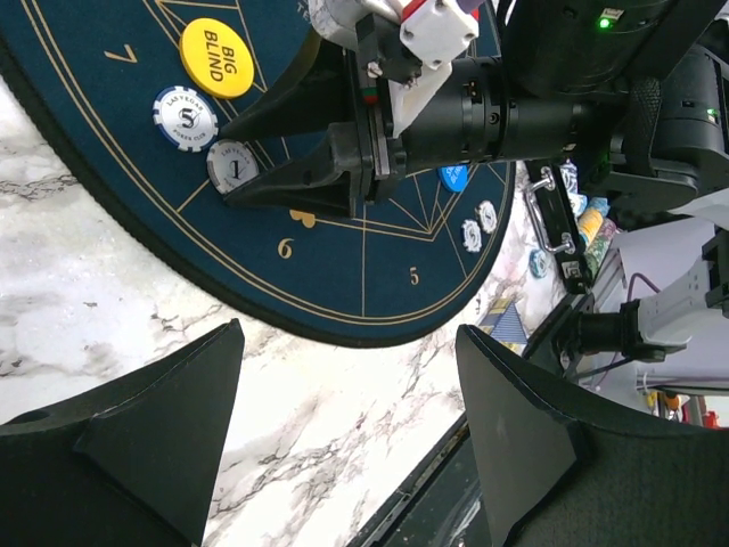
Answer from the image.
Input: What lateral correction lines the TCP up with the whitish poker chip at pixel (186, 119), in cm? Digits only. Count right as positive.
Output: -10.5
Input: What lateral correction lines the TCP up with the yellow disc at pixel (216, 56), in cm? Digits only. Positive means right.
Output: -9.2
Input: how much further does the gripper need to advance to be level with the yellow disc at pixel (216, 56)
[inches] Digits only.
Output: 8.5
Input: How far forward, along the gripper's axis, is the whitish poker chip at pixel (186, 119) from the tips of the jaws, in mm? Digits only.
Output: 169
